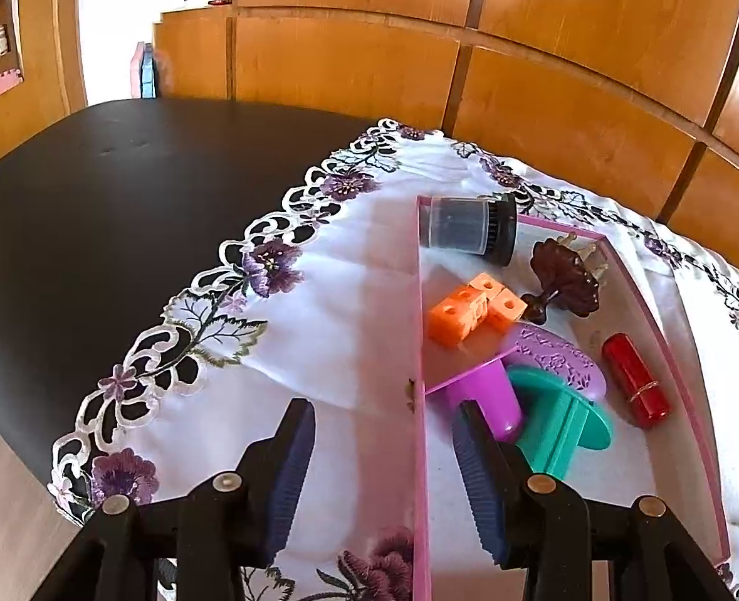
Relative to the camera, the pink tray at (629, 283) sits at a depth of 0.271 m.
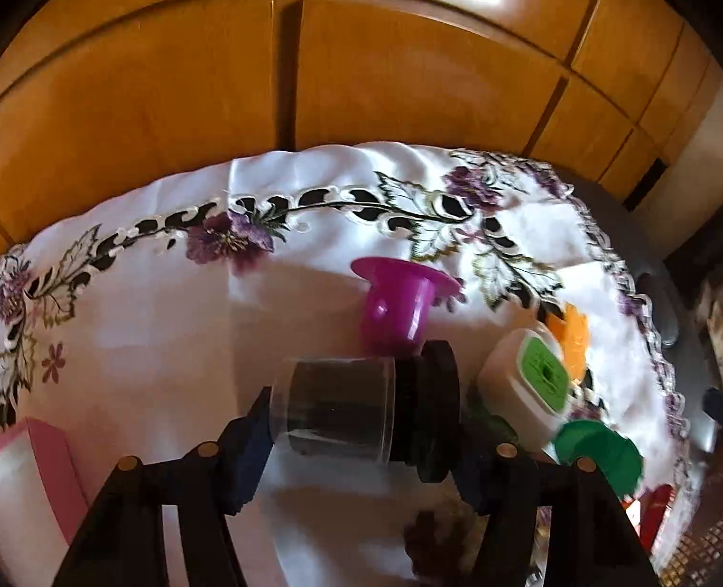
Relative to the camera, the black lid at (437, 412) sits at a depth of 0.083 m.
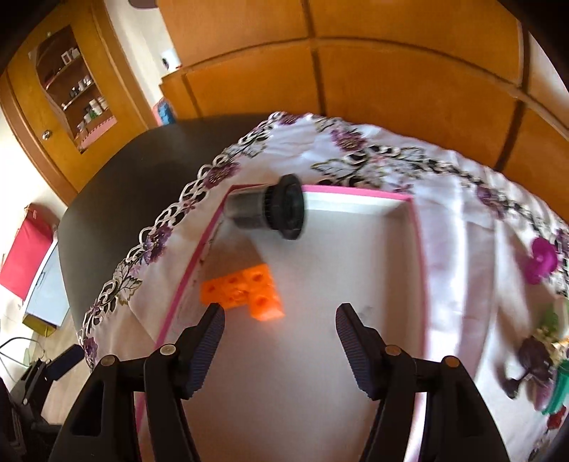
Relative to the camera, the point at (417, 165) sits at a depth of 0.238 m.
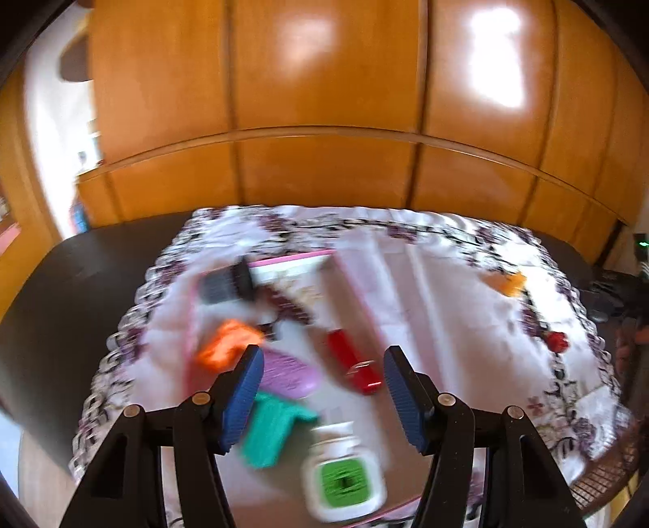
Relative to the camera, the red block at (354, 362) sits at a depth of 0.219 m.
